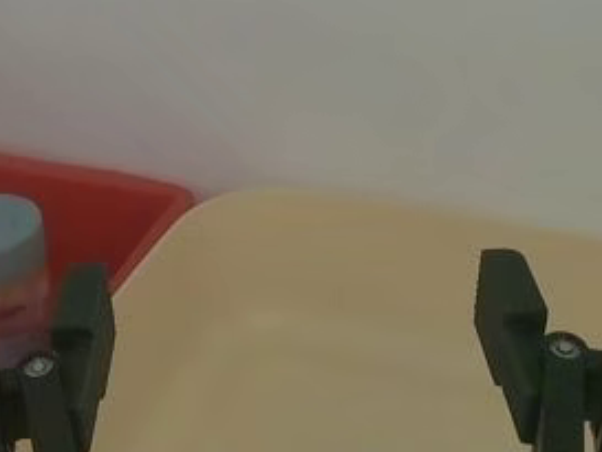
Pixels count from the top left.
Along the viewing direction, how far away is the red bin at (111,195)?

447 millimetres

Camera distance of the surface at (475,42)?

379 millimetres

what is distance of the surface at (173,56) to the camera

426 millimetres

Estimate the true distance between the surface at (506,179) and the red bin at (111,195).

197 millimetres

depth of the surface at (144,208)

445 millimetres

